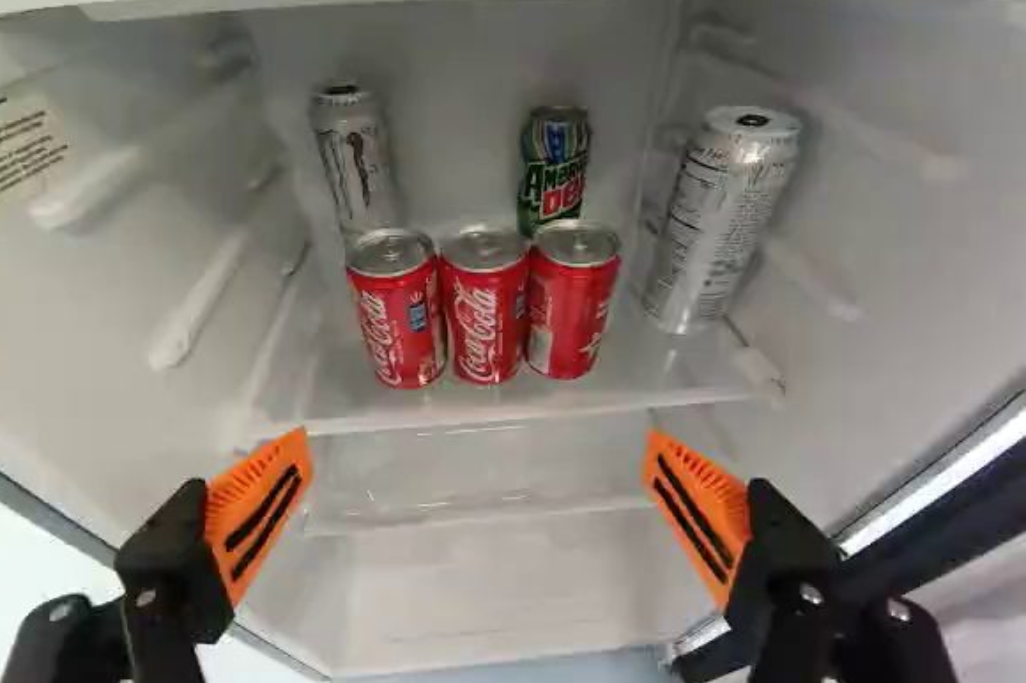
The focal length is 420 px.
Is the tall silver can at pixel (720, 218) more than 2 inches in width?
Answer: yes
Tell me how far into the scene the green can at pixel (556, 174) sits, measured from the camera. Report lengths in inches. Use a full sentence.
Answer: In this image, the depth of the green can at pixel (556, 174) is roughly 15.4 inches.
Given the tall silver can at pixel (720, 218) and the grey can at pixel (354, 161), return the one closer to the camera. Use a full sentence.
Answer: Between the tall silver can at pixel (720, 218) and the grey can at pixel (354, 161), the one that comes first in depth is the tall silver can.
